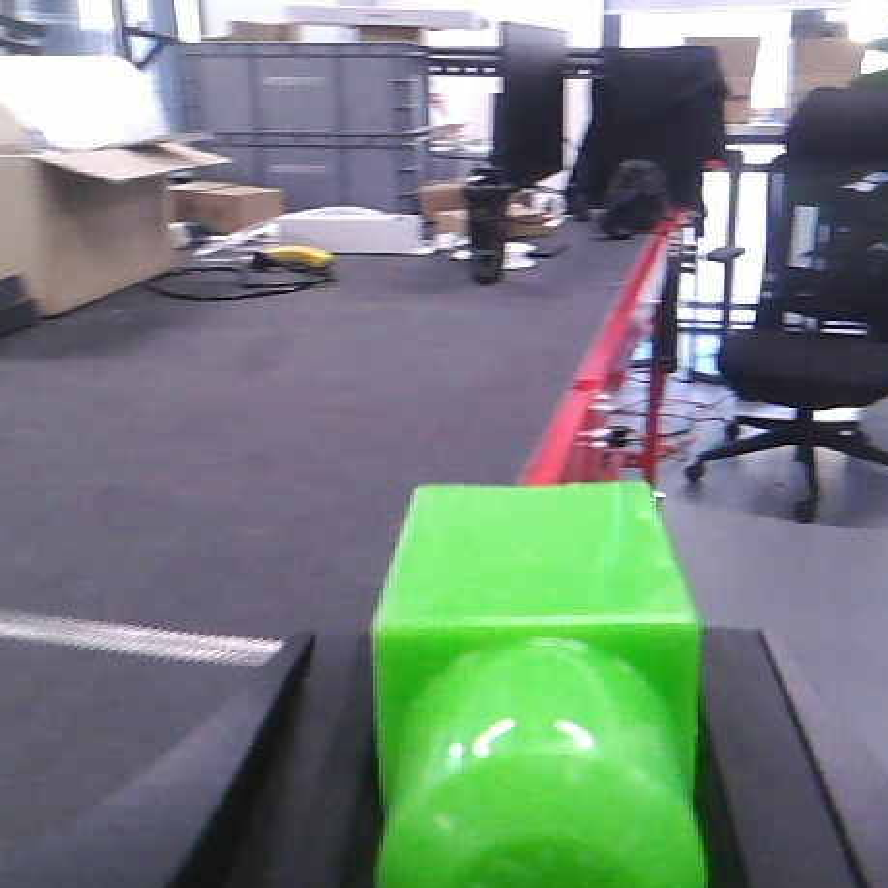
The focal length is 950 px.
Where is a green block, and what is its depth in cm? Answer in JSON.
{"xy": [532, 560], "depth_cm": 10.3}
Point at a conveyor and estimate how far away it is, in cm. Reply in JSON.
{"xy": [211, 424], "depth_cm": 107.8}
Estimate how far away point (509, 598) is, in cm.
9.6
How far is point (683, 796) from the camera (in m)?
0.09
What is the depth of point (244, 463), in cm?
97.5
